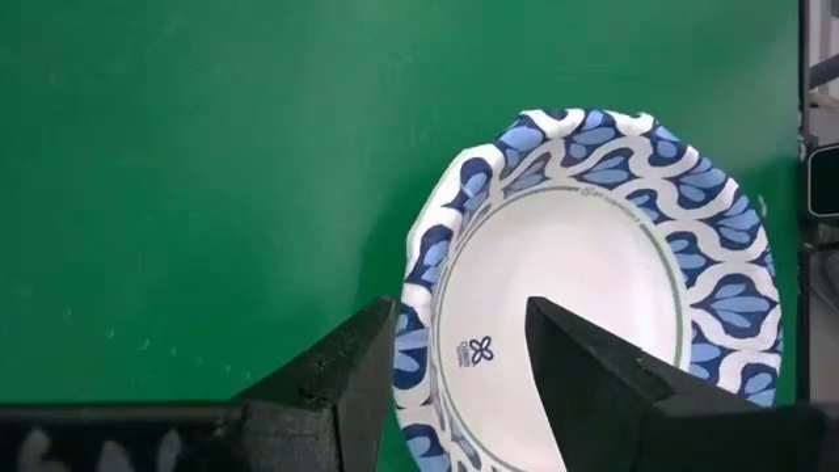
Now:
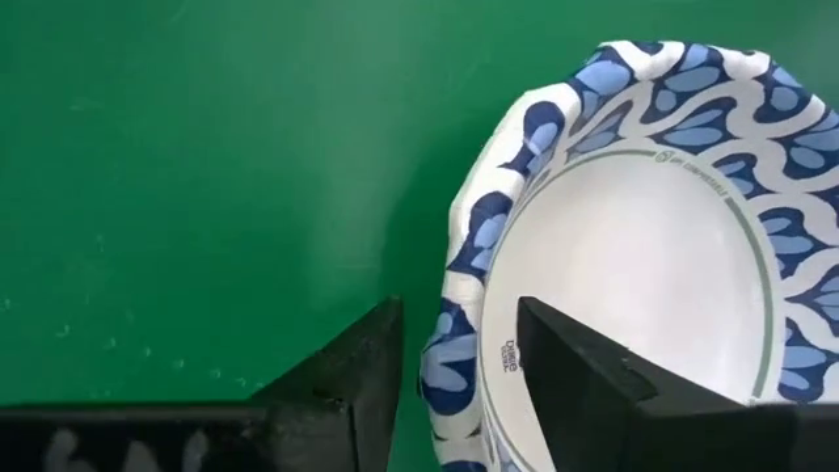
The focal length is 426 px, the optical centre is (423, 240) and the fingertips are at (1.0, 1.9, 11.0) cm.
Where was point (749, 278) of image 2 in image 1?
[661, 288]
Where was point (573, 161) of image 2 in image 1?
[511, 197]
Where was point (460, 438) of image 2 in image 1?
[415, 407]
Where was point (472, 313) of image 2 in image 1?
[423, 314]
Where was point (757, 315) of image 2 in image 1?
[669, 319]
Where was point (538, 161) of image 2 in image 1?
[473, 201]
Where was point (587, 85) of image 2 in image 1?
[508, 145]
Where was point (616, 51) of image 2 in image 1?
[531, 118]
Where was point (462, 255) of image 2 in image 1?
[414, 271]
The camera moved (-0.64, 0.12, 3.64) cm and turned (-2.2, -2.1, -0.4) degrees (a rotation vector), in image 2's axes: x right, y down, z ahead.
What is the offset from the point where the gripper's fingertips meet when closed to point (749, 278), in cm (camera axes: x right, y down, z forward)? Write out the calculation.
Match in image 1: (661, 288)
Lens distortion: small
Corrected for the turn = (661, 288) rotated by (2.2, 2.1, 0.4) degrees = (681, 274)
Parallax in x = 681 − 749 = -68 px
Pixels from centre = 681 − 423 = 258 px
Depth = (focal length × move right − pixels from centre × move ahead) / parallax = (426 × (-0.64) − 258 × 3.64) / (-68) = (-272.64 − 939.12) / (-68) = -1211.76 / (-68) = 17.8 cm
Right of the camera ≈ 13.8 cm
Down from the camera ≈ 1.6 cm
From the fingertips = (right, down, depth) − fingertips = (13.8, 1.6, 17.8) − (1.0, 1.9, 11.0) = (12.8, -0.3, 6.8) cm
Is that point where the fingertips would close? no
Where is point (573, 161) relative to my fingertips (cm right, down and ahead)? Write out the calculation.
Match in image 1: (511, 197)
Lens distortion: small
Corrected for the turn = (511, 197) rotated by (2.2, 2.1, 0.4) degrees = (528, 181)
Parallax in x = 528 − 573 = -45 px
Pixels from centre = 528 − 423 = 105 px
Depth = (focal length × move right − pixels from centre × move ahead) / parallax = (426 × (-0.64) − 105 × 3.64) / (-45) = (-272.64 − 382.2) / (-45) = -654.84 / (-45) = 14.6 cm
Right of the camera = (x − centre x) × depth / focal length = (573 − 423) × 14.6 / 426 = 5.1 cm
Down from the camera = (y − centre y) × depth / focal length = (161 − 240) × 14.6 / 426 = -2.7 cm
From the fingertips = (right, down, depth) − fingertips = (5.1, -2.7, 14.6) − (1.0, 1.9, 11.0) = (4.1, -4.6, 3.6) cm
Is that point where the fingertips would close? no
